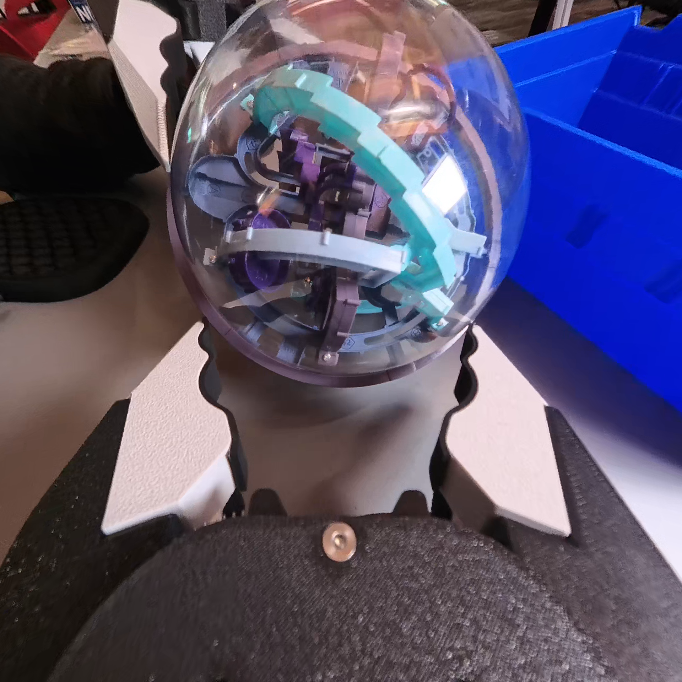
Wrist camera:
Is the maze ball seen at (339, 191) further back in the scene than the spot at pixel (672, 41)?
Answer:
No.
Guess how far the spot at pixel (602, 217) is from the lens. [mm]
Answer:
~145 mm.
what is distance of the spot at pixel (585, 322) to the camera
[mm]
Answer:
~184 mm.
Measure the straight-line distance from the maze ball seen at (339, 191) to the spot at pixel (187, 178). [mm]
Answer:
~54 mm.
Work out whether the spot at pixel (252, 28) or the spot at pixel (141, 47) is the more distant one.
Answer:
The spot at pixel (141, 47).
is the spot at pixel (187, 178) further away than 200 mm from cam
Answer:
No.
